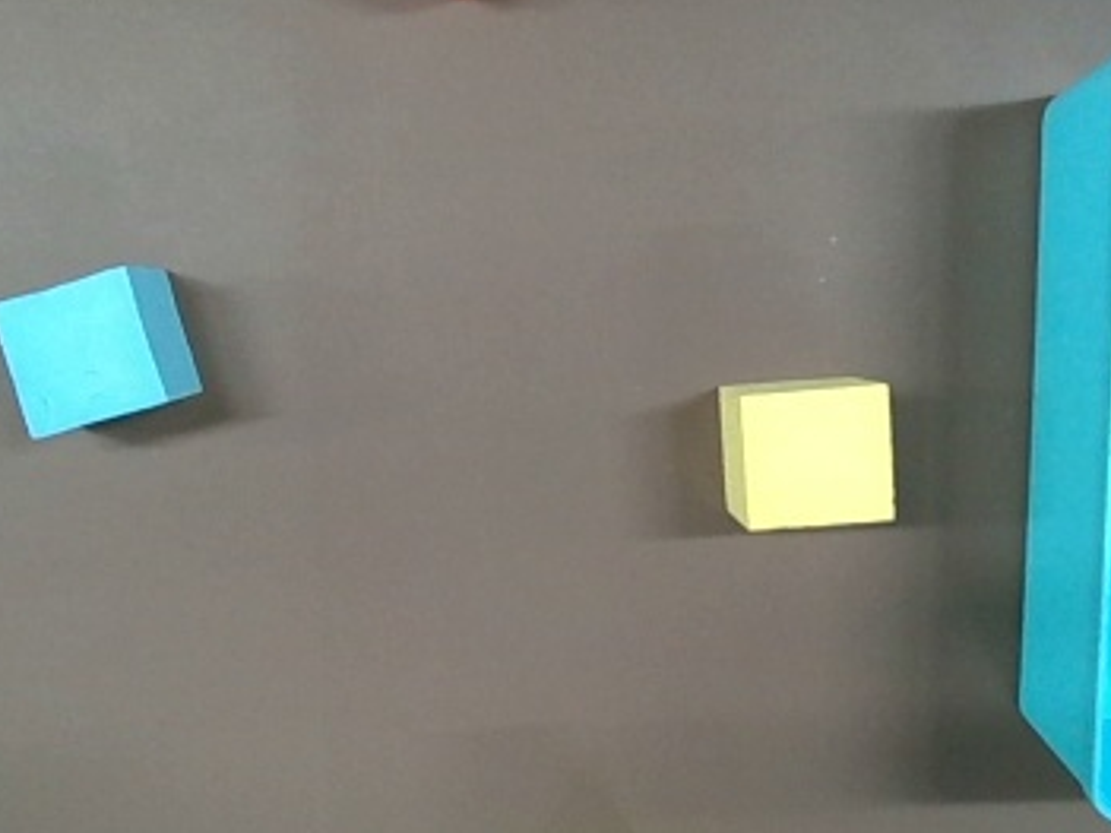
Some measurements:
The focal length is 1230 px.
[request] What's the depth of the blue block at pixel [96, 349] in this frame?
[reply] 51.3 centimetres.
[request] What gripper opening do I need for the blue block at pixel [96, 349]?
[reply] 7.5 centimetres.
